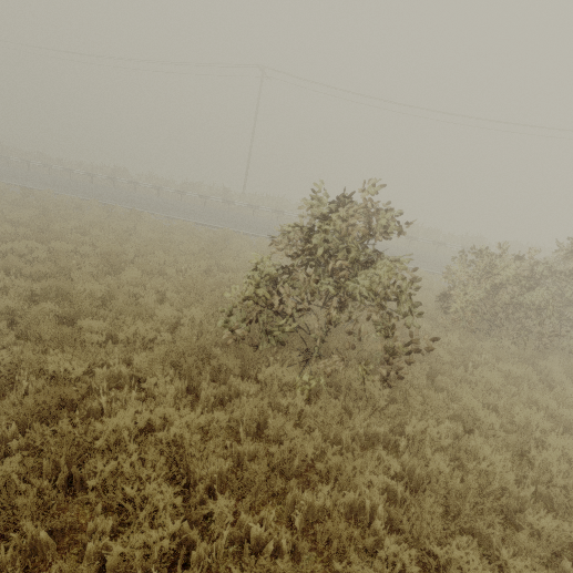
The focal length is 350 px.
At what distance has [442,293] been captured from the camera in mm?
10447

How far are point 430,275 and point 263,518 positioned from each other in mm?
15633

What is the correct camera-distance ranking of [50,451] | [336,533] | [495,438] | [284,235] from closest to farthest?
[336,533] < [50,451] < [495,438] < [284,235]

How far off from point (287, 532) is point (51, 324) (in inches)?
216

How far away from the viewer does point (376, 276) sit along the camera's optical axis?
596 centimetres

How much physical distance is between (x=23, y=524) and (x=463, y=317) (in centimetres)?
981

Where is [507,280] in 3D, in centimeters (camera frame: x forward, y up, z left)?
(970, 16, -625)

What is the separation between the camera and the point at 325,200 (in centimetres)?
694

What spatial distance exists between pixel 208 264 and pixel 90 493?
890 cm

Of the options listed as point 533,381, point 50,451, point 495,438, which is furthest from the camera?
point 533,381

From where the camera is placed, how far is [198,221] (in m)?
20.8

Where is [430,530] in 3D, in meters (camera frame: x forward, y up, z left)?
(3.98, -2.75, -1.63)

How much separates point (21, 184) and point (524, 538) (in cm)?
2828

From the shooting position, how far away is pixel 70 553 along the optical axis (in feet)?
11.7

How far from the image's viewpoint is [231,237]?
18.1 m

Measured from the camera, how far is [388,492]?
15.4ft

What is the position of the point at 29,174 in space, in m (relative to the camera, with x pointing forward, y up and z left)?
(27.17, 8.33, 18.97)

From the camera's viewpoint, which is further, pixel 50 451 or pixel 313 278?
pixel 313 278

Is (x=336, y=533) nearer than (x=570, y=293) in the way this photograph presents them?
Yes

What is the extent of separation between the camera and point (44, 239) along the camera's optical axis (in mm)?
11704

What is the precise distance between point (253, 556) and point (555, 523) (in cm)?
349

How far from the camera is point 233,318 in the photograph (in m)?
6.71

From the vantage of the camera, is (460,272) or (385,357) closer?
(385,357)
